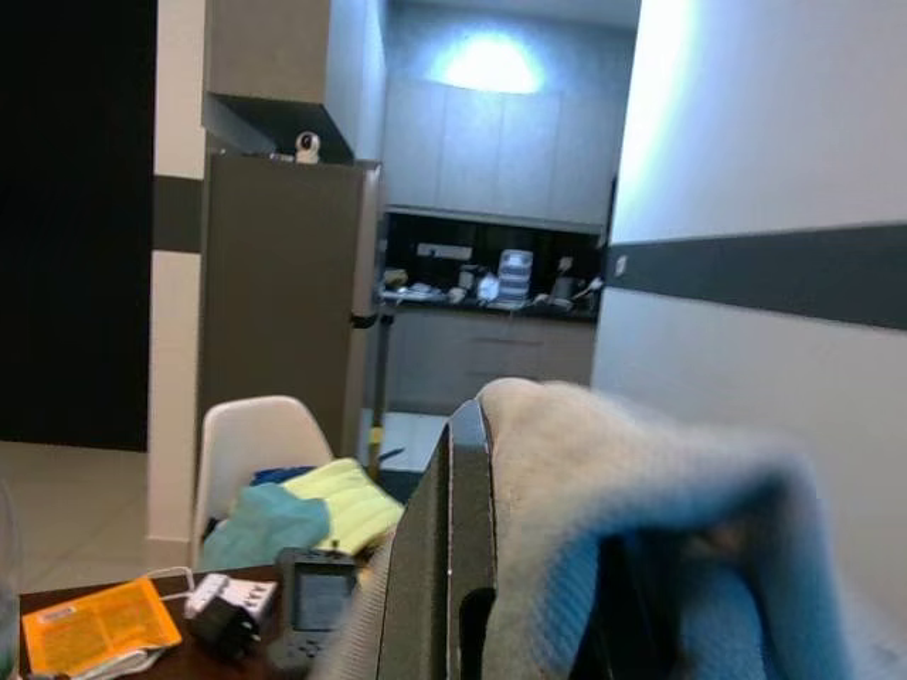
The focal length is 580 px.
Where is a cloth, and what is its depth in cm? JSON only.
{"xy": [269, 520], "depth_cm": 107.1}
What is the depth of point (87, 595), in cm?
62.3
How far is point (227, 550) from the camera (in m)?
1.036
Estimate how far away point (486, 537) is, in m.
0.072
